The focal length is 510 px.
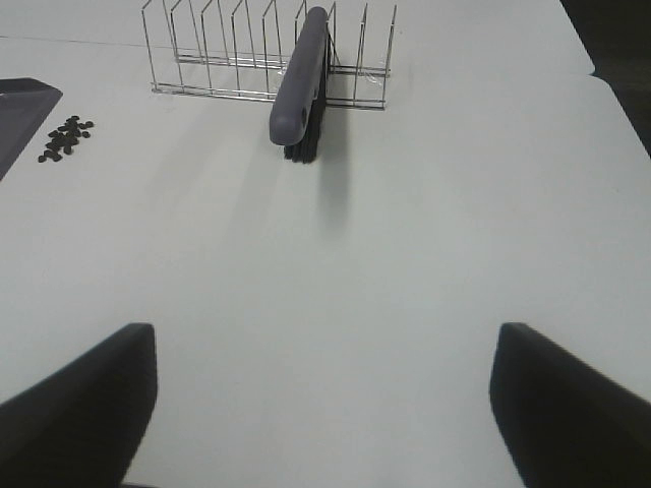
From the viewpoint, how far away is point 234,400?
37.0cm

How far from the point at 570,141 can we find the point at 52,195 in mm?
563

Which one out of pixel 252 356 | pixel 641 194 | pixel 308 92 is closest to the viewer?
pixel 252 356

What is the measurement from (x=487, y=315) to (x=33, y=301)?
377 mm

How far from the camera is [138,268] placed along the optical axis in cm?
45.1

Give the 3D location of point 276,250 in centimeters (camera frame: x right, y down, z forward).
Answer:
(-4.6, 2.2, 46.8)

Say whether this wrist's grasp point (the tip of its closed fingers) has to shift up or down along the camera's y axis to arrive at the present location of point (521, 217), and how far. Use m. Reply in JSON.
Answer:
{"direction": "up", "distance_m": 0.040}

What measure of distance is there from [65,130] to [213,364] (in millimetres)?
356

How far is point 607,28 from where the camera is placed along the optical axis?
228.6 centimetres

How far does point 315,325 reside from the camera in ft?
1.360

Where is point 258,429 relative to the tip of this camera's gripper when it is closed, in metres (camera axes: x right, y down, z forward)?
(-0.047, 0.110, 0.236)

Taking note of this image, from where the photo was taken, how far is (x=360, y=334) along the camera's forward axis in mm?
410

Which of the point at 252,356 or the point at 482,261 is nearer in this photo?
the point at 252,356

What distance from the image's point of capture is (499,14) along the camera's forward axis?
810 millimetres

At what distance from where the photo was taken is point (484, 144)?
1.919 feet

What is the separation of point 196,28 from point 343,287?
507 mm

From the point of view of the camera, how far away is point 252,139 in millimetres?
584

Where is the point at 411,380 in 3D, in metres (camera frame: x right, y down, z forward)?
(0.064, 0.116, 0.384)

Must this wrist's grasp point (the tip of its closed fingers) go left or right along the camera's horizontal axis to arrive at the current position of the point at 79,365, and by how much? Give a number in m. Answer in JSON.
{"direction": "left", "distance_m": 0.045}

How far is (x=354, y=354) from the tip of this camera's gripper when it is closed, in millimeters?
286

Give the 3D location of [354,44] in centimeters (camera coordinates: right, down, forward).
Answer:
(4.1, -26.3, 73.8)

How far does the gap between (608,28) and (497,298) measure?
2353 mm

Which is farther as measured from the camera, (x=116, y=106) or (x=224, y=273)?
(x=116, y=106)

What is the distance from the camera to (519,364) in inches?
4.20

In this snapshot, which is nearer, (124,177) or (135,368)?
(135,368)

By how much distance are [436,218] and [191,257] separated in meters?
0.238

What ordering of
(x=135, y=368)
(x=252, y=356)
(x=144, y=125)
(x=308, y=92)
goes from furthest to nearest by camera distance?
(x=144, y=125), (x=308, y=92), (x=252, y=356), (x=135, y=368)
